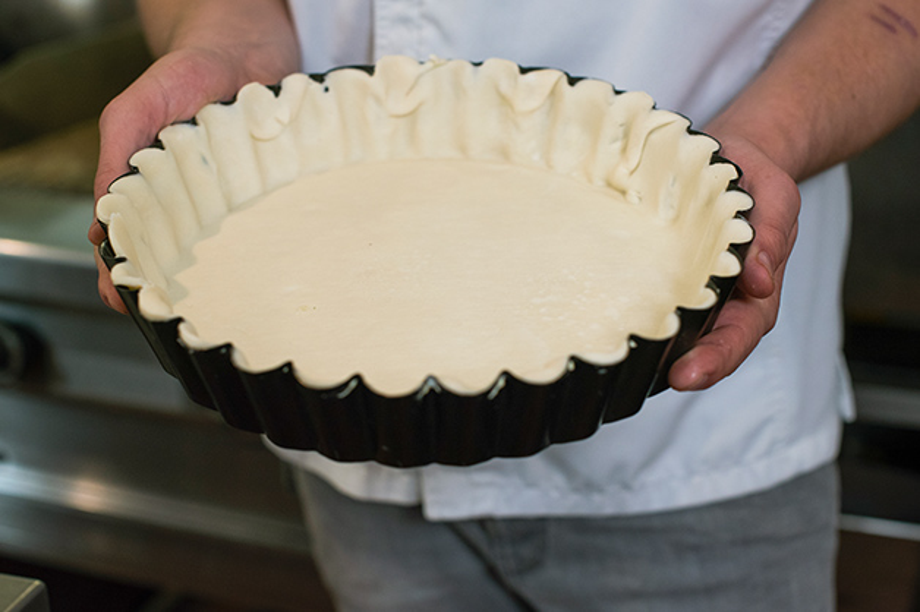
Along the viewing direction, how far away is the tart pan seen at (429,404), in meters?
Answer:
It's about 0.42 meters away.
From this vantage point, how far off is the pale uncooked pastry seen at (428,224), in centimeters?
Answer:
The pale uncooked pastry seen at (428,224) sits about 55 centimeters away.
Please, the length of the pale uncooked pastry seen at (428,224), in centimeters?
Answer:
I'd guess 27 centimeters.
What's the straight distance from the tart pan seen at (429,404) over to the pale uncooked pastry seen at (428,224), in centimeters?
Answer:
They're about 15 centimeters apart.
